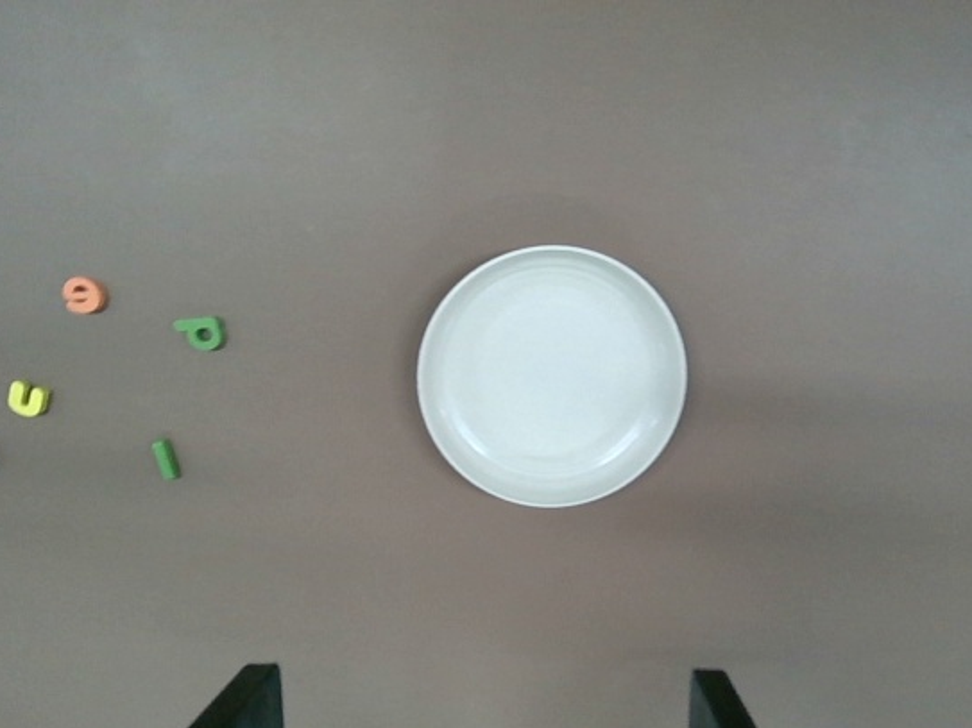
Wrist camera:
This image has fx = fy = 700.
* **distance from camera to the empty beige plate (centimetres):** 53.5
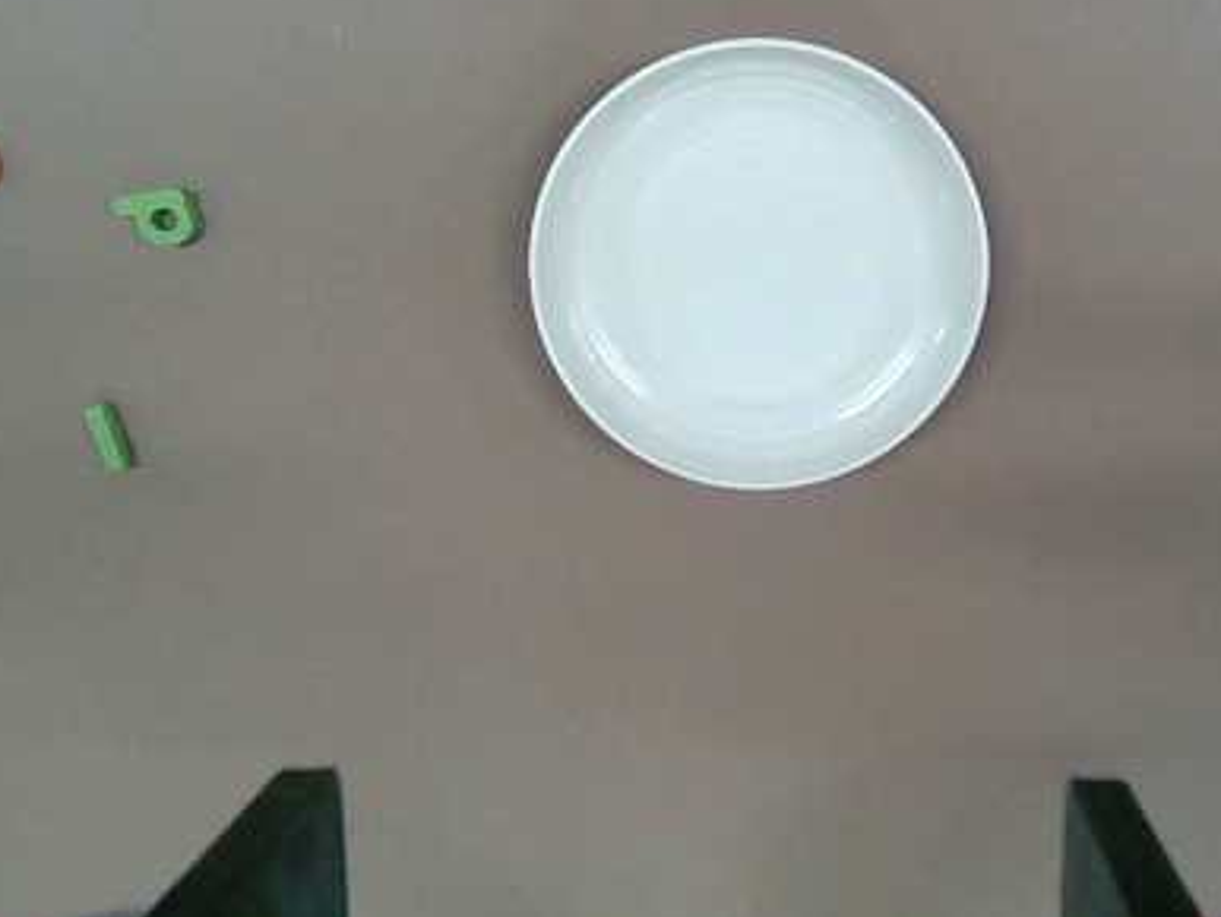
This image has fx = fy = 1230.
* **distance from camera to the beige plate (centimetres):** 55.2
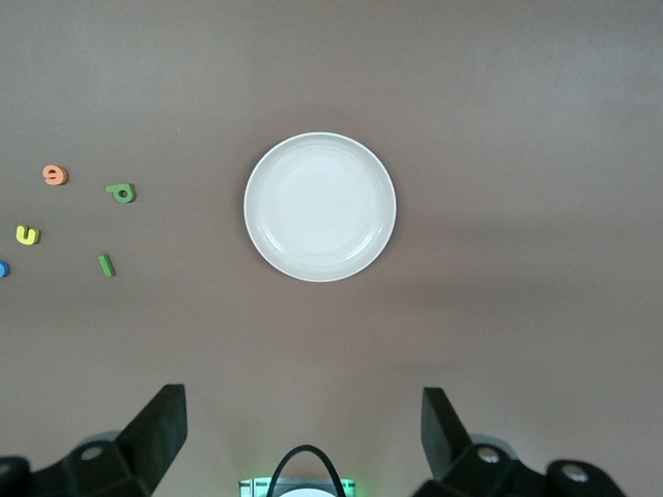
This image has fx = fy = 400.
* **distance from camera to the beige plate (centimetres):** 54.4
